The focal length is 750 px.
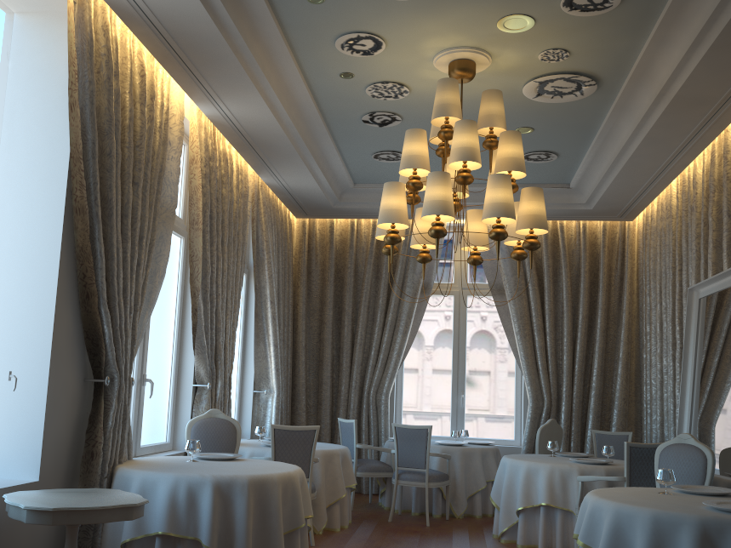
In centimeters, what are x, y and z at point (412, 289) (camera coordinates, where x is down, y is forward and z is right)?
(23, 1114, 69)

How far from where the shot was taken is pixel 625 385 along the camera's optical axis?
10.6 meters

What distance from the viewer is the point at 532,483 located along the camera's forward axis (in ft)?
24.5

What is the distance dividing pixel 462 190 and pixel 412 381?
11918 millimetres

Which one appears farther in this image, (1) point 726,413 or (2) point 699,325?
(2) point 699,325

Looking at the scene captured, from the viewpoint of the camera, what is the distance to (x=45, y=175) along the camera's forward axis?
205 inches

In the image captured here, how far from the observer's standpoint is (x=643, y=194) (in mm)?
9611

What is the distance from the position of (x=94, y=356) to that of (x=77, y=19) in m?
2.41

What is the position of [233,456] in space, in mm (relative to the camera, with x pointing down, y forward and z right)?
(1498, 6129, -1083)

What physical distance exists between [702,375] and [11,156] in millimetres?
6243

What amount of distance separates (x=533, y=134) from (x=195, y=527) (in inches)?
217

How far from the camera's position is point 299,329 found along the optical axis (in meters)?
11.3

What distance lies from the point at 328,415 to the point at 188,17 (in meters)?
6.81

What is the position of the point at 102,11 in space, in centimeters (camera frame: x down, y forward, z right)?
(-191, 549, -192)

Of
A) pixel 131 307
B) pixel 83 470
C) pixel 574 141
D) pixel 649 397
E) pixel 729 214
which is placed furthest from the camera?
pixel 649 397

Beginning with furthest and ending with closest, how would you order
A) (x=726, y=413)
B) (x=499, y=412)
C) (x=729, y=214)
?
1. (x=499, y=412)
2. (x=729, y=214)
3. (x=726, y=413)

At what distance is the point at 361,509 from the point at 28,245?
5.72 m

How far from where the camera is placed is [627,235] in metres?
11.0

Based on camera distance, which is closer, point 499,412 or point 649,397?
point 649,397

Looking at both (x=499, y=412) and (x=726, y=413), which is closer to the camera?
(x=726, y=413)

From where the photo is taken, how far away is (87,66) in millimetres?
5231

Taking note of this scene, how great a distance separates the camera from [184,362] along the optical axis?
25.6 feet

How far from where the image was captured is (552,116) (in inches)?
307
